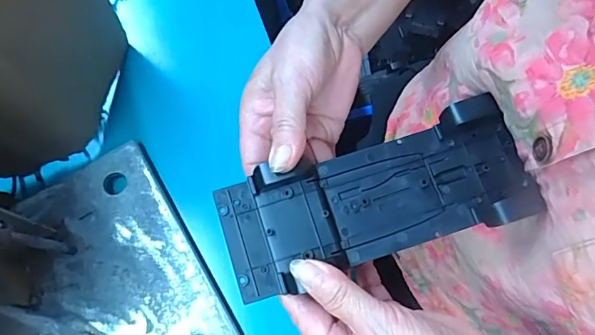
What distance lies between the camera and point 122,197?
0.366 metres

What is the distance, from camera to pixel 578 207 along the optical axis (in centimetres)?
25.4

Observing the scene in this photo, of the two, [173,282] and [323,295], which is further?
[173,282]

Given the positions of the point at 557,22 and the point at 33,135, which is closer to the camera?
the point at 557,22

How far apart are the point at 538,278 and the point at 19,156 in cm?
37.2

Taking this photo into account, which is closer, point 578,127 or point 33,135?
point 578,127

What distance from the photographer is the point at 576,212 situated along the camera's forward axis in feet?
0.838

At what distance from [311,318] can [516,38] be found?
0.198 meters

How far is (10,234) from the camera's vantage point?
0.737 ft

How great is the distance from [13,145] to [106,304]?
0.135 meters

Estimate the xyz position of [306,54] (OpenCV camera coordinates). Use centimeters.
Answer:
(0.5, -6.9, 28.8)

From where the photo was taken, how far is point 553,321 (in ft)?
1.001

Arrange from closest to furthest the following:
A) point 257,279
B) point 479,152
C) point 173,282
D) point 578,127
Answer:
point 578,127 < point 257,279 < point 479,152 < point 173,282

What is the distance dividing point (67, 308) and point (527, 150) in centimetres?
32.6

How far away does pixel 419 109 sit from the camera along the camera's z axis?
0.418m

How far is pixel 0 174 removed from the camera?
0.370 meters

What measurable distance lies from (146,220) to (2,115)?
4.73 inches

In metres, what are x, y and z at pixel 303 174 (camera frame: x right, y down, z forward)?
(0.004, 0.004, 0.298)

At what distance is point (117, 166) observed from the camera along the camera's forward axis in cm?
37.5

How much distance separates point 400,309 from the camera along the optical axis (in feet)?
0.816

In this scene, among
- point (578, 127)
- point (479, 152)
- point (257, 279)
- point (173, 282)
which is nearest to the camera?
point (578, 127)

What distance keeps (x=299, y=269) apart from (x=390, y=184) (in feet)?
0.278

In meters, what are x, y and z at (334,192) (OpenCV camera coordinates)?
(0.023, 0.016, 0.299)
